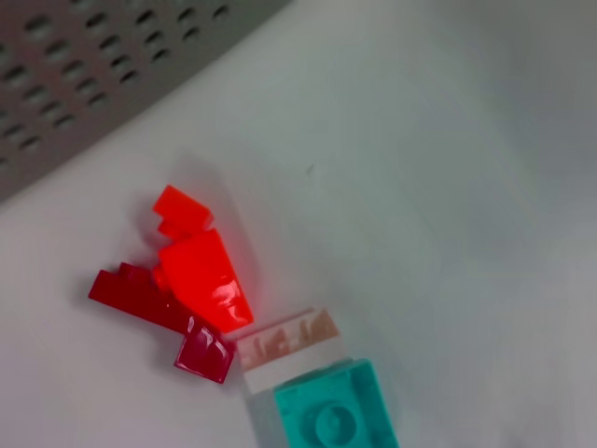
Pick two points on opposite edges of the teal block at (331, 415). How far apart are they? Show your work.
Actual size ≈ 3.2 cm
Endpoints: (285, 431), (383, 399)
Size in the image = √((383 − 285)² + (431 − 399)²) = 103 px
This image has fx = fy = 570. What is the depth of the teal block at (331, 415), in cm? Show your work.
Depth = focal length × actual size ÷ size in the image = 570 × 3.2 ÷ 103 = 17.7 cm
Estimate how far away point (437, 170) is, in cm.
19.5
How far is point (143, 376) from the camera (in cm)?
18.2
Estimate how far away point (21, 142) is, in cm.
14.4
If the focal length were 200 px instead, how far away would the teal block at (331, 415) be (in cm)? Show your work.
Depth = focal length × actual size ÷ size in the image = 200 × 3.2 ÷ 103 = 6.2 cm
